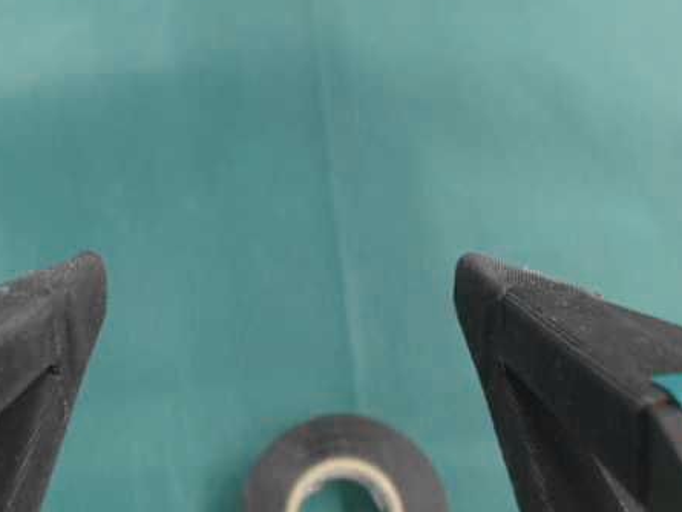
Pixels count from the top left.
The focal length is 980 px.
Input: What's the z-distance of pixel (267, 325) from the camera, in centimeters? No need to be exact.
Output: 36 centimeters
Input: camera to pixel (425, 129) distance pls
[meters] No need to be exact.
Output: 0.39 meters
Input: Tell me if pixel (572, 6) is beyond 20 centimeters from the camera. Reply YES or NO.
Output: YES
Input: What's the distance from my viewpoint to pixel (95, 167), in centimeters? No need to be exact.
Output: 38 centimeters
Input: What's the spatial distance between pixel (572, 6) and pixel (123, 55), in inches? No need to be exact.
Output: 8 inches
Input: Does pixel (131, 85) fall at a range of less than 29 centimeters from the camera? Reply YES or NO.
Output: NO
